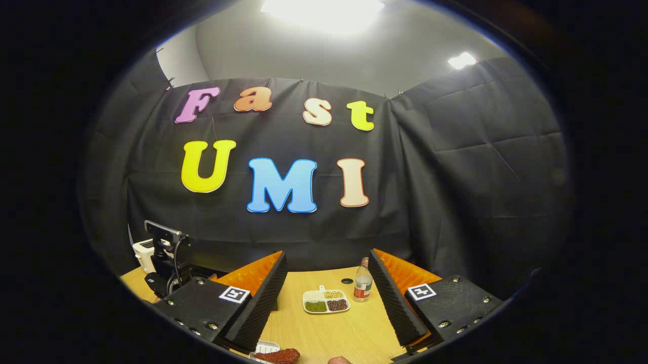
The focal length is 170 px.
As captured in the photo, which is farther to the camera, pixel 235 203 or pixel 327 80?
pixel 327 80

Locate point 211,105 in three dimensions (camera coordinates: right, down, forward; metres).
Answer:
(-0.697, -0.559, 0.696)

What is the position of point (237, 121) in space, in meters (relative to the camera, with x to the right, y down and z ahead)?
(-0.483, -0.405, 0.740)

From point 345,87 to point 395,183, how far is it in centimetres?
88.3

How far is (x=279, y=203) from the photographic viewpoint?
2.384 feet

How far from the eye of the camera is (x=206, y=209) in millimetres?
629

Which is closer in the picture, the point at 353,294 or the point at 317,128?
the point at 353,294

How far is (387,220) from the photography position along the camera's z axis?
2.755ft

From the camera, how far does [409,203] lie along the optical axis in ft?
2.87

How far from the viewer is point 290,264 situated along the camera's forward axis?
677 mm

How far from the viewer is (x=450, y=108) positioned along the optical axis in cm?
66.3

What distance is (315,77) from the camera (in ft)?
3.75

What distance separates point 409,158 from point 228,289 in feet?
3.47

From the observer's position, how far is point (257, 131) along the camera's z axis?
76.4 cm

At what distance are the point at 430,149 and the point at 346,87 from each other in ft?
2.66

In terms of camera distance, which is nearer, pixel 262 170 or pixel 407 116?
pixel 262 170

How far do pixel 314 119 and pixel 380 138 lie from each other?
0.45 m

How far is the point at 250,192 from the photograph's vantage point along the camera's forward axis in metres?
0.70

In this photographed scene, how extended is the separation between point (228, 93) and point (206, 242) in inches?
39.29

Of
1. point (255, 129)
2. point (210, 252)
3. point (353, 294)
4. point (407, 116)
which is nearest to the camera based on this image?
point (353, 294)

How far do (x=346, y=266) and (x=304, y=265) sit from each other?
216 millimetres

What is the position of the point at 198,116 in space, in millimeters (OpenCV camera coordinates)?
(-755, -469, 664)

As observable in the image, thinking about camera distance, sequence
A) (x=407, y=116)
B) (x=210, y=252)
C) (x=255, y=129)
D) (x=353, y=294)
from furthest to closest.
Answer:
(x=407, y=116), (x=255, y=129), (x=210, y=252), (x=353, y=294)
